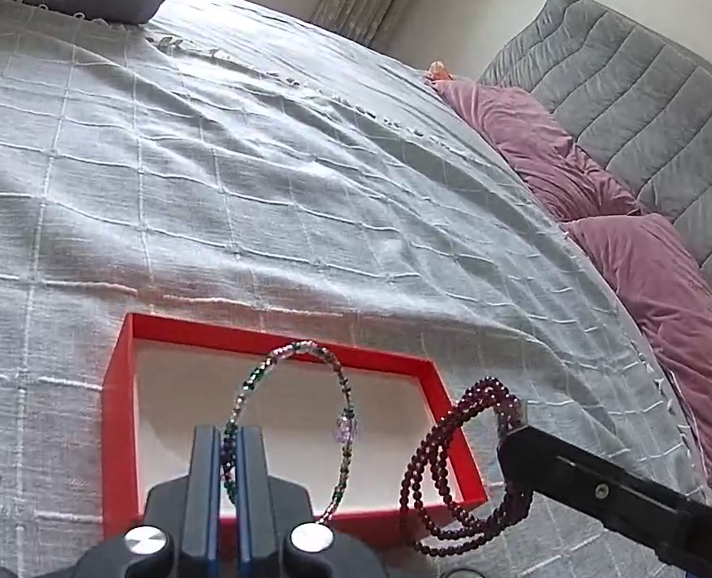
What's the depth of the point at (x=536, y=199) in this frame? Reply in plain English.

Roughly 1101 millimeters.

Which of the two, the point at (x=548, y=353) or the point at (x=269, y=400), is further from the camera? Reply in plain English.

The point at (x=548, y=353) is deeper.

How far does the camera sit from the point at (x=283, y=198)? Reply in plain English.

I'd estimate 439 millimeters.

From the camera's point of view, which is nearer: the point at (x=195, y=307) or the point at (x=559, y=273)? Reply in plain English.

The point at (x=195, y=307) is the nearer one.

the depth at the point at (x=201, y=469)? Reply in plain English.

Roughly 93 millimeters.

